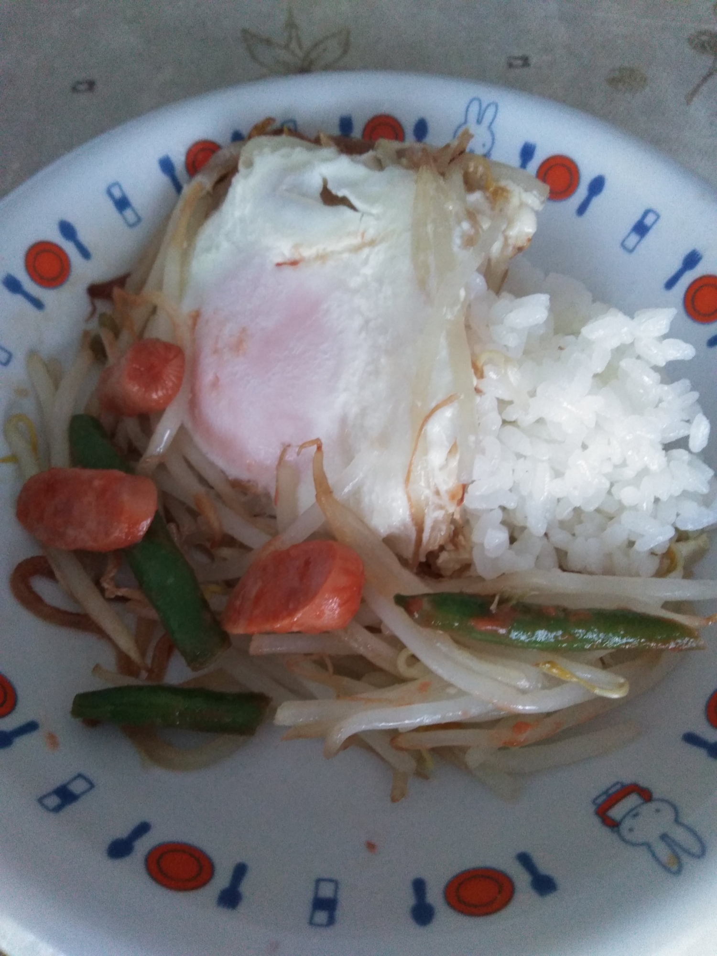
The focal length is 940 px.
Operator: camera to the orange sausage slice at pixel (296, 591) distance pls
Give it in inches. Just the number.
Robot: 7.7
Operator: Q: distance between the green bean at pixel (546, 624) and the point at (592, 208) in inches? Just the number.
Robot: 4.6
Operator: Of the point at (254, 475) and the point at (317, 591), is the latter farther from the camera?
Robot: no
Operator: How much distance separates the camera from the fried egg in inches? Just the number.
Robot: 8.5
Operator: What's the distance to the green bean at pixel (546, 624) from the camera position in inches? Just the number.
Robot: 7.5
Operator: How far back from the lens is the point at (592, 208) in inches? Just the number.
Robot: 9.7
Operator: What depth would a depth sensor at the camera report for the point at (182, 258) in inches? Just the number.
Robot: 9.1
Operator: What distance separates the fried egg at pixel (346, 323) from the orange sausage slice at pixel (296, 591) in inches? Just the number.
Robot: 2.5
